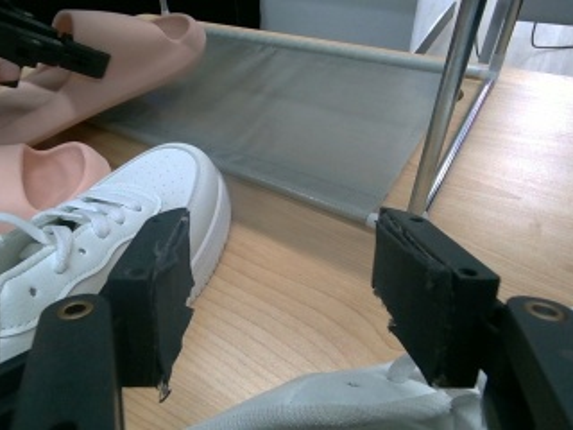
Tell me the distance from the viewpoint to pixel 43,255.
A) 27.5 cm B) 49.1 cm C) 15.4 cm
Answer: C)
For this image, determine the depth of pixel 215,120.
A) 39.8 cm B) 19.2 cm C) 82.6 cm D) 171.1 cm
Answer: A)
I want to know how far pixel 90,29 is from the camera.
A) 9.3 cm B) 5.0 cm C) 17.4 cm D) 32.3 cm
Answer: D)
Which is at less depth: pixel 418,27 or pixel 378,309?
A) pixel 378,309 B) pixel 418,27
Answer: A)
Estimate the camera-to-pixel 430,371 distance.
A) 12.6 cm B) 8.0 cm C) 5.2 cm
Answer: B)
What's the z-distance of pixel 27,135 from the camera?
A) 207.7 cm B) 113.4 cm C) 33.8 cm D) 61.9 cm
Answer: C)
